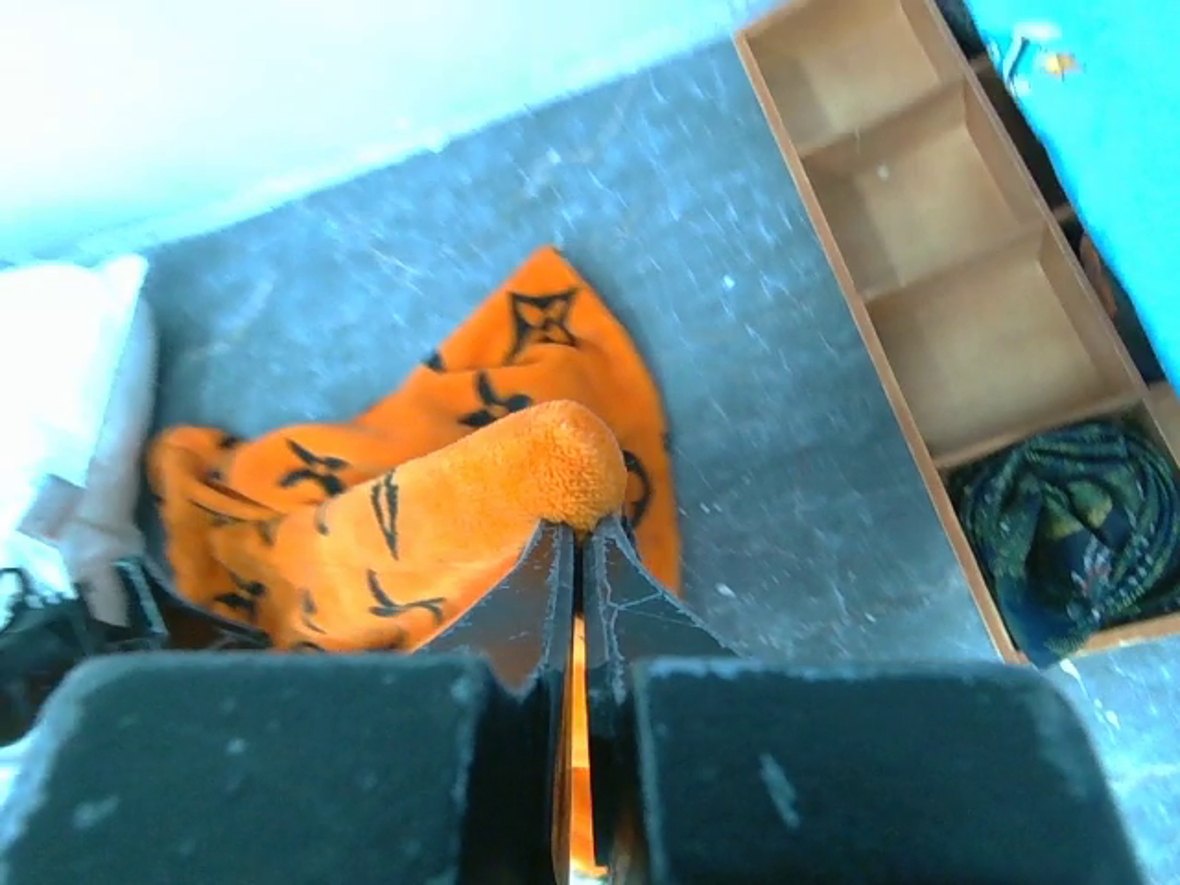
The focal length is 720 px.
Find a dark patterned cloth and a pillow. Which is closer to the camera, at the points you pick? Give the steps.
Dark patterned cloth: pixel (1070, 526), depth ≈ 27.5 cm
Pillow: pixel (65, 369), depth ≈ 54.2 cm
Depths: 27.5 < 54.2
Closer to the camera: dark patterned cloth
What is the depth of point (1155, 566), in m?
0.270
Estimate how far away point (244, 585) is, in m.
0.521
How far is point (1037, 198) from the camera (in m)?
0.313
